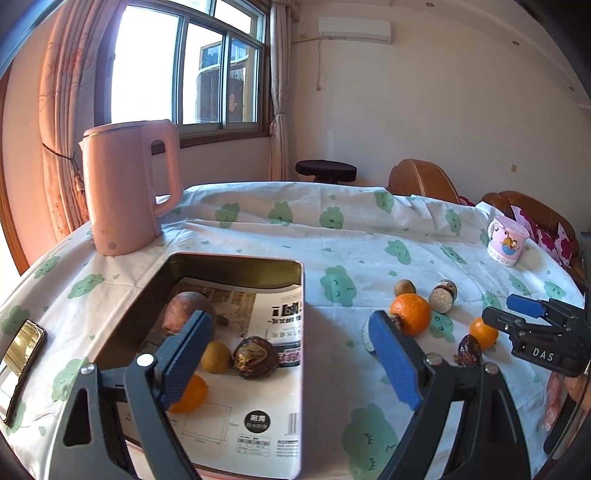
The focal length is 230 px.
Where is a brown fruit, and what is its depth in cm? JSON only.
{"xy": [186, 308], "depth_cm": 16.5}
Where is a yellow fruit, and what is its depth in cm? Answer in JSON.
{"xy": [216, 356], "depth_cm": 15.5}
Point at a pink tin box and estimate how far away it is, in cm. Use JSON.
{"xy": [236, 264], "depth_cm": 23.9}
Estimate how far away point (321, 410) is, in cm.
13.9
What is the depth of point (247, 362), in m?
0.15
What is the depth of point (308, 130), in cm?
230.3
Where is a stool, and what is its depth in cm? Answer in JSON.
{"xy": [324, 172], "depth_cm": 195.7}
